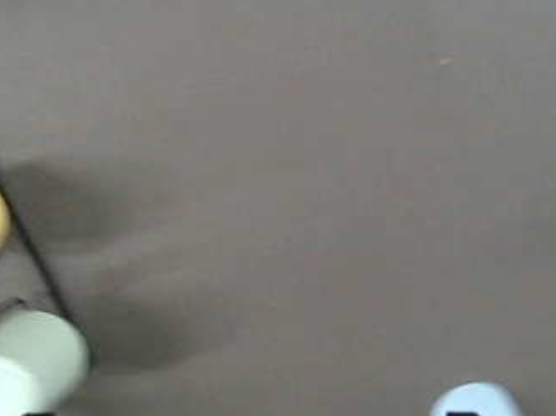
How far off is the spot at (43,133) from whoever took this picture (centimeters)? Answer in JSON.
=> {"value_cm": 55.7}
closest to cam between the spot at (46,386) and the spot at (262,284)? Answer in JSON.
=> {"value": "spot at (46,386)"}
How far from the camera would you say the spot at (369,228) is (centimeters)? Answer in JSON.
=> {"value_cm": 58.6}
From the camera, how far is the spot at (527,162) (centimeters)? Answer in JSON.
=> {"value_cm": 58.1}
